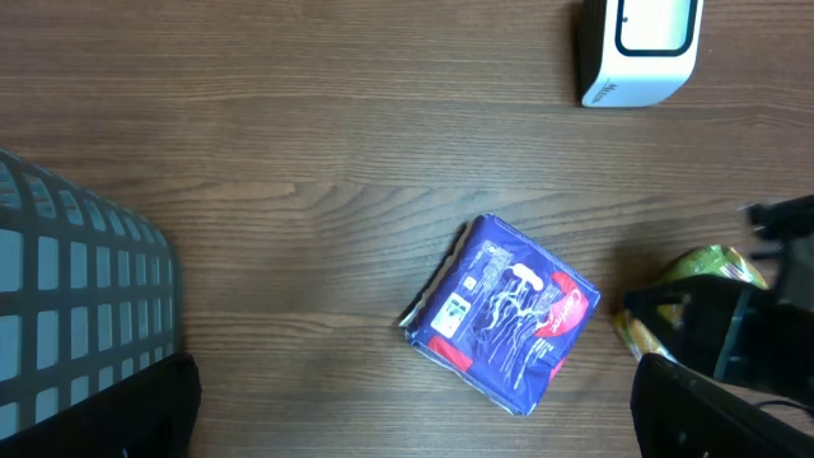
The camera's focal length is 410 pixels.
The separation between the fingertips and the grey basket at x=89, y=260 measures 226mm.
The fingertips would draw even with the purple packet at x=496, y=322 after a forward move of 199mm.
For the fingers to line up with the purple packet at x=496, y=322, the hand should shift 71mm to the right.
